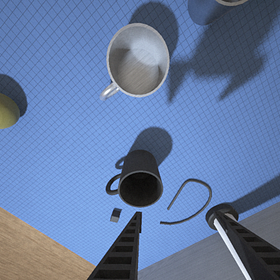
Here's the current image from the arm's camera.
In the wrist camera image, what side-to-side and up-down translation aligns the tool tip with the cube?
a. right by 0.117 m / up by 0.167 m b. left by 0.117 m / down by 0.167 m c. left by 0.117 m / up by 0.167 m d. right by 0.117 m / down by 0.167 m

b. left by 0.117 m / down by 0.167 m

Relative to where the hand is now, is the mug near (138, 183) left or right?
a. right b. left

b. left

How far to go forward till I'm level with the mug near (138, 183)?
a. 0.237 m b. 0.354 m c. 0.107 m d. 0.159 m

d. 0.159 m

